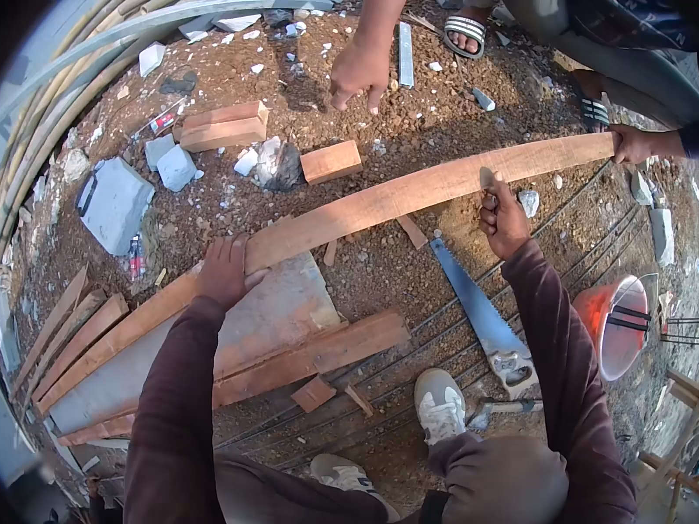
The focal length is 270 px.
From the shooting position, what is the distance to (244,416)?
55.4cm

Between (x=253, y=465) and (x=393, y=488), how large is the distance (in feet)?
1.41

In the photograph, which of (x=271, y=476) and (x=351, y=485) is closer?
(x=271, y=476)

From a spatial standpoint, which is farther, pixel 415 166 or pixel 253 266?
pixel 415 166

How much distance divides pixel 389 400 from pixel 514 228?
425 mm

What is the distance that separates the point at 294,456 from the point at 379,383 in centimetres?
31.4

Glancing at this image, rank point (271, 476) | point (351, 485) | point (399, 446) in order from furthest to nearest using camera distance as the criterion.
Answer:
point (399, 446)
point (351, 485)
point (271, 476)

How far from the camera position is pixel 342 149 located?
481mm

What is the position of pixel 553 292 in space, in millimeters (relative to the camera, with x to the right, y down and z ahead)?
(275, 36, 285)

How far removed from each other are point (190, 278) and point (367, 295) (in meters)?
0.35

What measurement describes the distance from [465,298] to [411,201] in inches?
9.63

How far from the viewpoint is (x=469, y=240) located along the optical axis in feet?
1.70

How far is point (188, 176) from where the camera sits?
521mm

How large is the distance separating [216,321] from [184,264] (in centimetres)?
27.1

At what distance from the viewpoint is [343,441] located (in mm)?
529

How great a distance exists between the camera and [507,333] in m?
0.50

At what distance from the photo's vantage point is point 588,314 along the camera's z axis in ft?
1.34

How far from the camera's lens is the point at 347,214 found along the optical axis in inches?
16.15

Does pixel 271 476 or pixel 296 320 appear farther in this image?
pixel 296 320

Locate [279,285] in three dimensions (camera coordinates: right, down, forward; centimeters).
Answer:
(-13.7, 4.4, 51.7)

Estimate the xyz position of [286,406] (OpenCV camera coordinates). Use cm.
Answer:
(-14.9, 32.4, 53.5)

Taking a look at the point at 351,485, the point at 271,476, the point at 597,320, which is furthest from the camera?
the point at 351,485

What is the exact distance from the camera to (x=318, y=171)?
1.586ft
